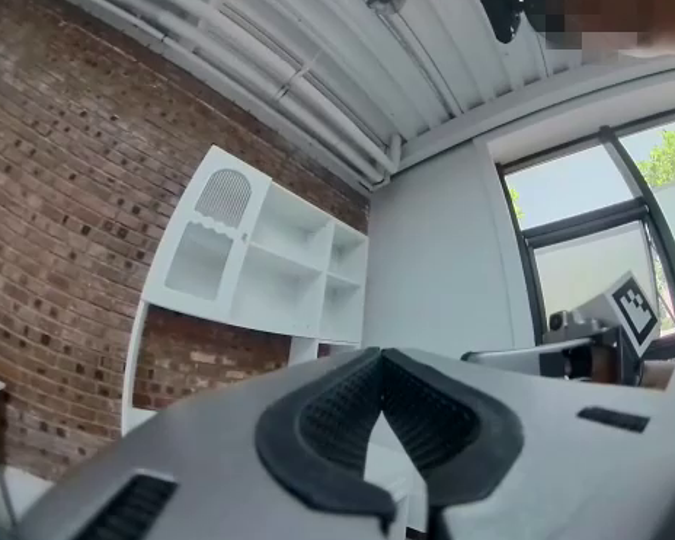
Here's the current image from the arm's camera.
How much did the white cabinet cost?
Can't tell from the photo.
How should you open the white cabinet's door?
Pull its small knob gently.
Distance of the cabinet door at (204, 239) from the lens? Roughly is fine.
In camera coordinates, the cabinet door at (204, 239) has a depth of 0.8 metres.
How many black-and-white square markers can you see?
There is one black-and-white square marker.
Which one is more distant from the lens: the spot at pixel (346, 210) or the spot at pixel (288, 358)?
Between the spot at pixel (288, 358) and the spot at pixel (346, 210), the one that lies farther from the camera is the spot at pixel (346, 210).
